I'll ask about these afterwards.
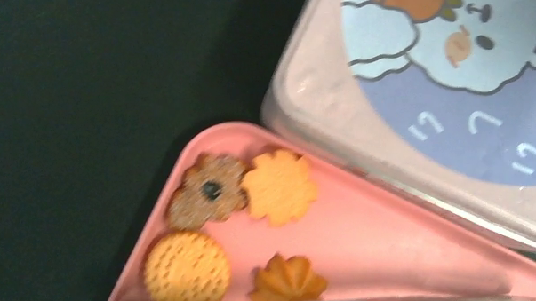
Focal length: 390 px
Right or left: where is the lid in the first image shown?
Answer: right
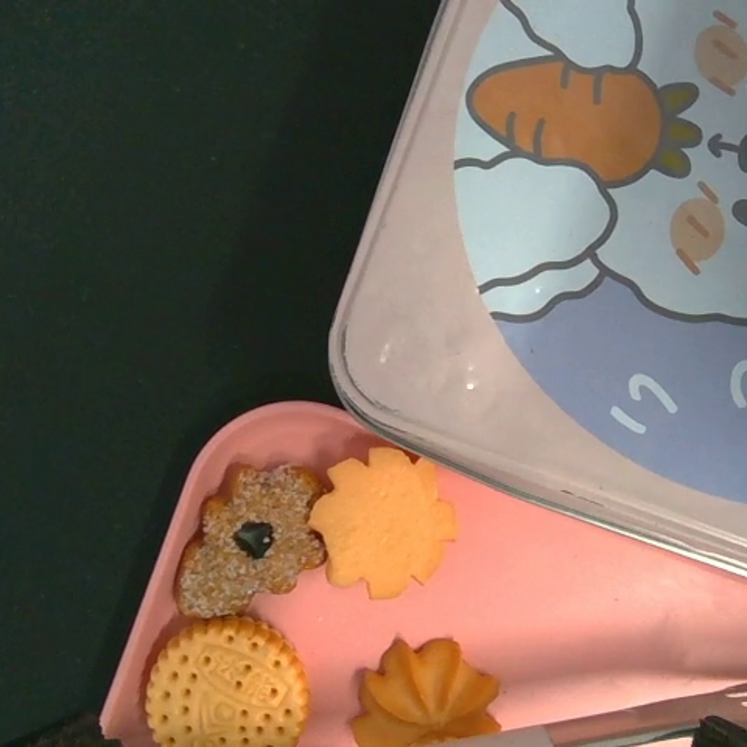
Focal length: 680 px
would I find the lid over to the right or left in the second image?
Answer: right
